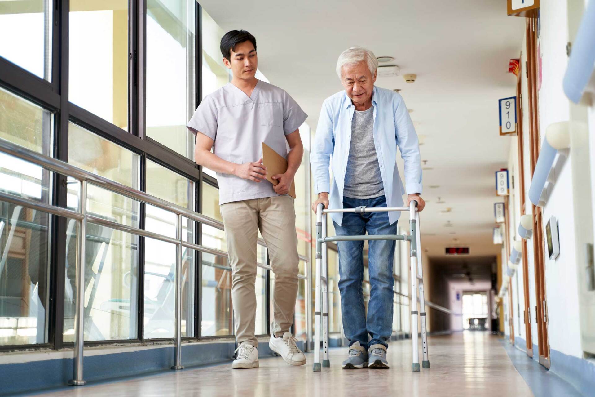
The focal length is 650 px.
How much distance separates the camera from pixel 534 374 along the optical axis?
2455 mm

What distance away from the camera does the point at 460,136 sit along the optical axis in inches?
297

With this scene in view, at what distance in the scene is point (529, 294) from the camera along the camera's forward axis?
479cm

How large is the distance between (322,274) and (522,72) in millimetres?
3068

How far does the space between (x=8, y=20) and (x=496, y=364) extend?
2.41 metres

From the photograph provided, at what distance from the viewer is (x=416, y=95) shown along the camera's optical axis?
609cm

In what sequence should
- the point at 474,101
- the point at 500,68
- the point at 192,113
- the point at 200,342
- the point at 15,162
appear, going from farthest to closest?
the point at 474,101 → the point at 500,68 → the point at 192,113 → the point at 200,342 → the point at 15,162

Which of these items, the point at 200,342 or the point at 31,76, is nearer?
the point at 31,76

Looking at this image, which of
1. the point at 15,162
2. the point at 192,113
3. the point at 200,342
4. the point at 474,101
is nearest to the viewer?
the point at 15,162

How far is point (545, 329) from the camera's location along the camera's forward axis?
3.34 m

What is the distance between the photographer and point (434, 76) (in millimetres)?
5574

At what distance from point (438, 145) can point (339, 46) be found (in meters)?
3.41

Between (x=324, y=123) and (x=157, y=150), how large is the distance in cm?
122

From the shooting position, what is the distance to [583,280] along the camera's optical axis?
5.52 feet

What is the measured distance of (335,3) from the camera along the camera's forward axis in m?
4.22

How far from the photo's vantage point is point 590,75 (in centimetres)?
125

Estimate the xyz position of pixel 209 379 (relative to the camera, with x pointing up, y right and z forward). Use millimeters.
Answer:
(-591, -290, 2137)

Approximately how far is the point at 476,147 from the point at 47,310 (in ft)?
21.8

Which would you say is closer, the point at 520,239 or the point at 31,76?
the point at 31,76

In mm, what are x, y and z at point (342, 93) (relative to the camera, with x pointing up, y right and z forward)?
(436, 186, 2707)

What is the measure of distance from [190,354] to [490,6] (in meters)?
2.86

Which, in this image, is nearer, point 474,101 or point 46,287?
point 46,287

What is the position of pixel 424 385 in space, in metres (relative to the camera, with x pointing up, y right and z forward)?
(-0.51, 0.34, 1.77)
